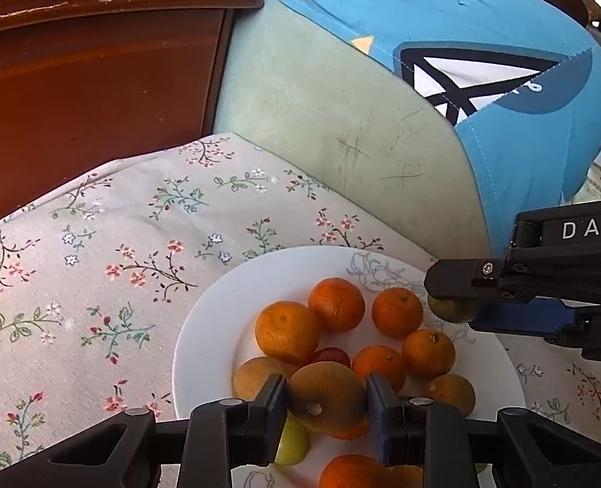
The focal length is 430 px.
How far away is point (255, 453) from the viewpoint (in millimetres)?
96

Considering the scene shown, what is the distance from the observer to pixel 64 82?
0.839ft

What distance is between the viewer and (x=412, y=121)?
11.84 inches

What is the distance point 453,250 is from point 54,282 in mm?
284

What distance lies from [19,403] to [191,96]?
0.29m

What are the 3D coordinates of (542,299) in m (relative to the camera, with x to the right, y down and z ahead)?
(0.113, 0.024, 0.178)

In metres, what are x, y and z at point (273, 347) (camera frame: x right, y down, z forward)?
(-0.014, 0.052, 0.213)

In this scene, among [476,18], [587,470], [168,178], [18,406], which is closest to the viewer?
[587,470]

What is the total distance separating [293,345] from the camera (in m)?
0.21

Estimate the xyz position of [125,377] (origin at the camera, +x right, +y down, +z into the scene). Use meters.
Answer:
(-0.092, 0.067, 0.204)

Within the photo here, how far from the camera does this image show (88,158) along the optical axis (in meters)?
0.31

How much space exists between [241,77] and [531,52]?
10.09 inches

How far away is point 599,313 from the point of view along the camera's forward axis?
16.1cm

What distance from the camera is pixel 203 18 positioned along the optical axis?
320 mm

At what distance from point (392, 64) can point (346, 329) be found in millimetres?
190

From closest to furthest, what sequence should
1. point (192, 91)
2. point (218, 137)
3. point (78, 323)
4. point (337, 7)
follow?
1. point (78, 323)
2. point (337, 7)
3. point (192, 91)
4. point (218, 137)

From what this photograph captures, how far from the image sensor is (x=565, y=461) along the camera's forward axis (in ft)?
0.23

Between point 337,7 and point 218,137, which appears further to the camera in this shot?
point 218,137

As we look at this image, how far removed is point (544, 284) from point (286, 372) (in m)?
0.12

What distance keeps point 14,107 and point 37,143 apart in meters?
0.04

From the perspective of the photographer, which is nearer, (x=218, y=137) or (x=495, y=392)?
(x=495, y=392)

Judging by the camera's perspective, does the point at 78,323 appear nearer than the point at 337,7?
Yes

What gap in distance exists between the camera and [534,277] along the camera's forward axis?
5.20 inches
